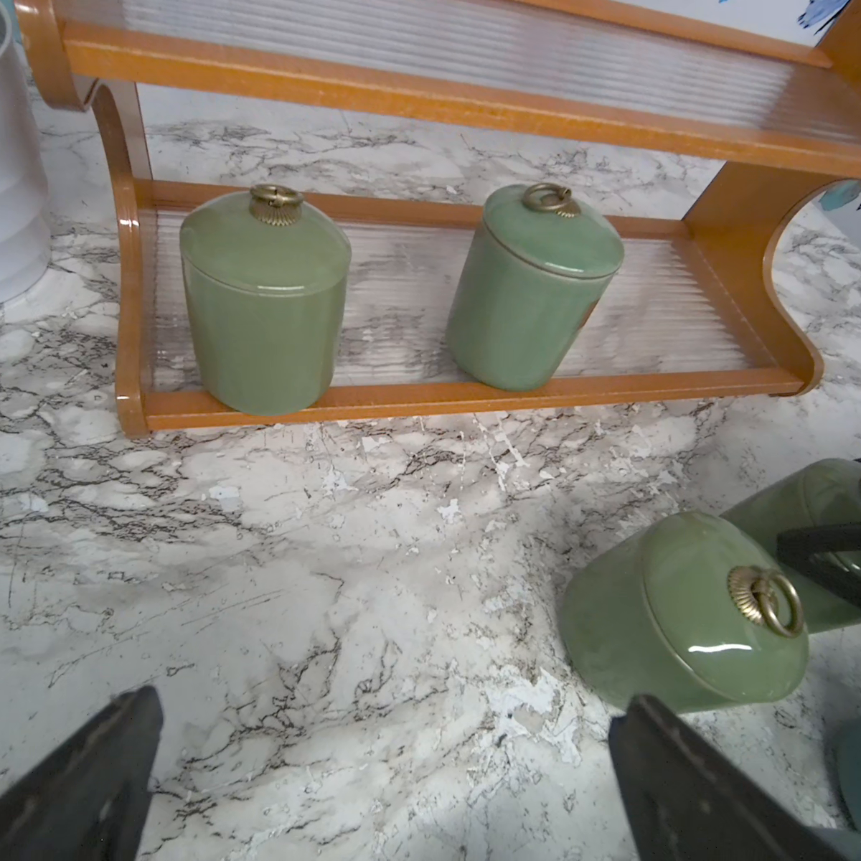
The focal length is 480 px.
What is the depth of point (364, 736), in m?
0.216
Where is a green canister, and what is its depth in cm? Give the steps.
Position in the image: (267, 252)
Opposite edges: (187, 307), (345, 292)
Size in the image = sqrt((345 - 187)^2 + (307 - 292)^2) = 159 px
True size ≈ 7.0 cm
Depth = focal length * true size / size in the image = 480 * 7.0 / 159 = 21.1 cm
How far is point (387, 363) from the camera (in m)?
0.321
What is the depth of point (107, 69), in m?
0.154
